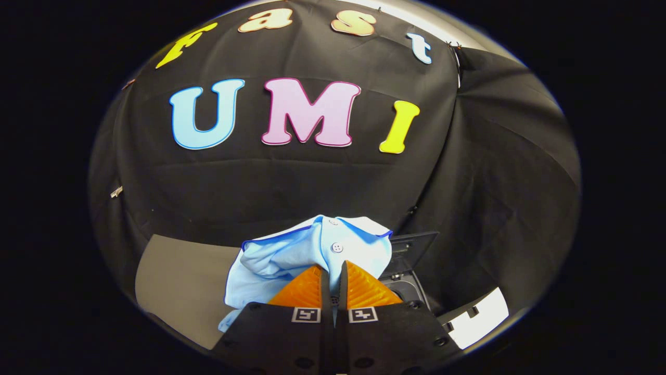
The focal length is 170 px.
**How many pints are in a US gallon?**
There are 8 US pints in a US gallon.

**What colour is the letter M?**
Pinkish purple

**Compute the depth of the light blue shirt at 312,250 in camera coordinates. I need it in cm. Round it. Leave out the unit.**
14

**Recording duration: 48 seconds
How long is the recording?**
48 seconds

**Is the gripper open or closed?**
It is nearly closed, with just a narrow gap between its fingers.

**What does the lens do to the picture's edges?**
Fisheye distortion with dark, rounded edges

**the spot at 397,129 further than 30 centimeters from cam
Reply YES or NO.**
YES

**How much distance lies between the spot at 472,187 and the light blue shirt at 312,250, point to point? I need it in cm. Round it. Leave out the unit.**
90

